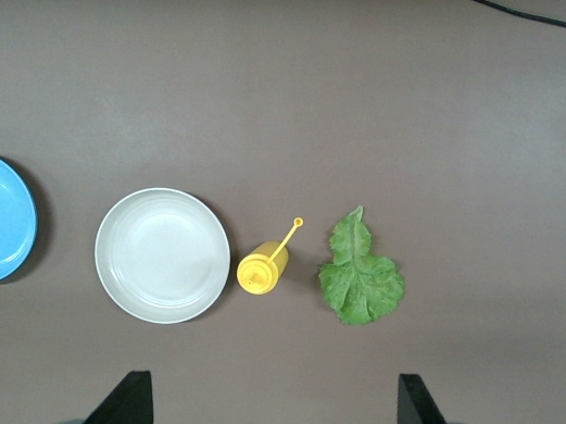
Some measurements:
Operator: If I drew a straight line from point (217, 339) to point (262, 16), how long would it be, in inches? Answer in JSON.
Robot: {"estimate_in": 18.7}
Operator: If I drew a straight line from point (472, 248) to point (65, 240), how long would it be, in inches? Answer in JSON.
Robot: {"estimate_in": 23.9}
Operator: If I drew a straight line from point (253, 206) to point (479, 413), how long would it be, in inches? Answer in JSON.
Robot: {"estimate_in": 18.2}
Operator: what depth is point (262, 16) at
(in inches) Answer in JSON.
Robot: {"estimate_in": 23.8}
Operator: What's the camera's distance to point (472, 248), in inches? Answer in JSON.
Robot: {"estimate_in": 23.3}
